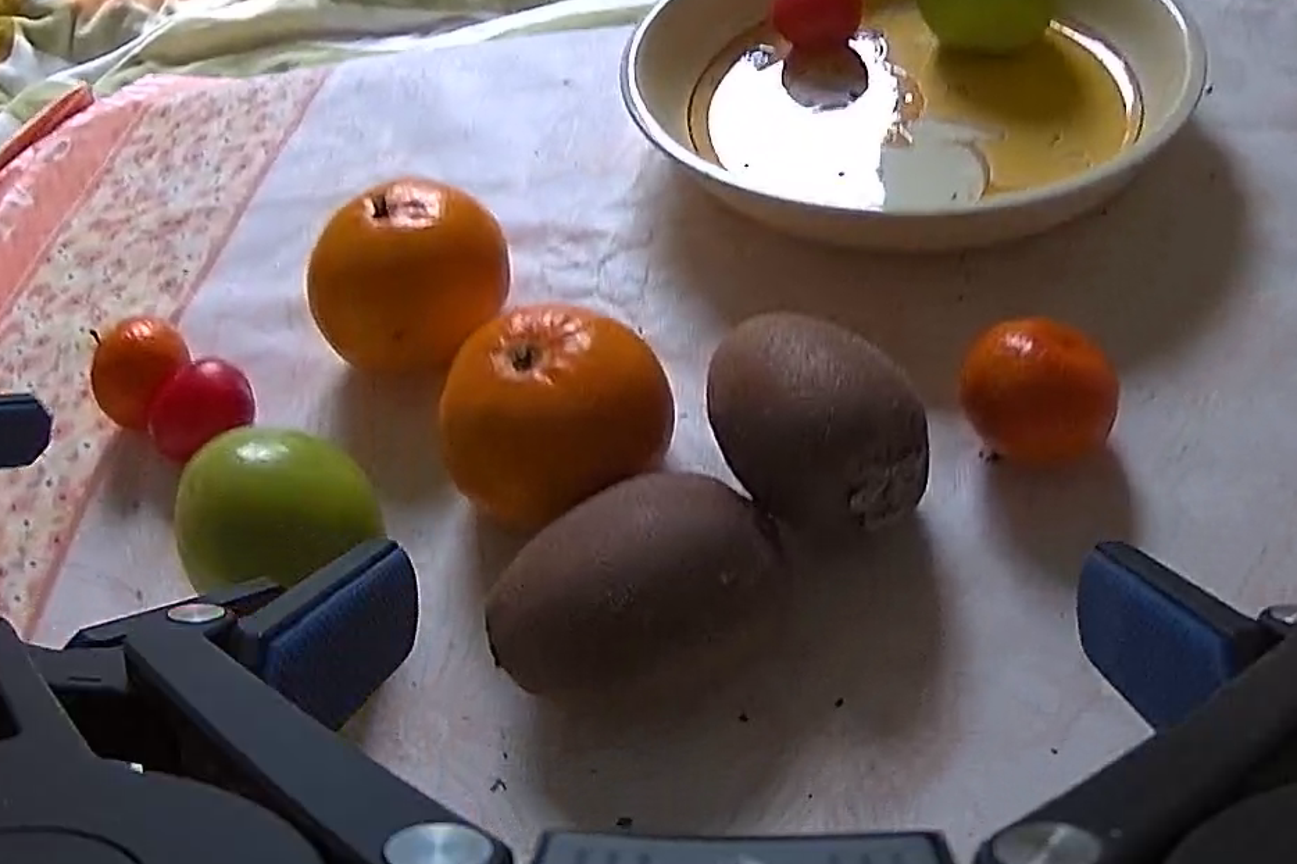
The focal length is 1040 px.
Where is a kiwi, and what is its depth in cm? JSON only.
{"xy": [635, 599], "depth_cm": 20.1}
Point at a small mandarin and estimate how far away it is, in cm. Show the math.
Location: (1040, 386)
Edge pixels: (958, 393), (1119, 393)
Span in the image = 1119 - 958 = 161 px
Physical span ≈ 3.9 cm
Distance = focal length · physical span / span in the image = 1040 · 3.9 / 161 = 25.2 cm
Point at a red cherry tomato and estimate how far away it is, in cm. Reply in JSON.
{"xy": [818, 9], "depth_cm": 37.4}
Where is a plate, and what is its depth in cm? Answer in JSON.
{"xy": [1169, 106], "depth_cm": 30.7}
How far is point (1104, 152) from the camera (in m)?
0.322
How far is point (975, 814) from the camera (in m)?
0.189
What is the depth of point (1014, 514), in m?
0.240
